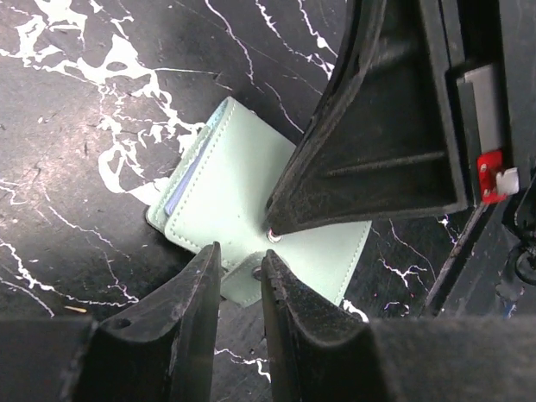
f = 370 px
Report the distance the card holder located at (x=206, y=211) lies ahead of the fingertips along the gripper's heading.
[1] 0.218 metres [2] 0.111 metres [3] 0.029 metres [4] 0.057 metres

[3] 0.029 metres

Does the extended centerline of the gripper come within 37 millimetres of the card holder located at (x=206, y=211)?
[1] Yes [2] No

[1] Yes

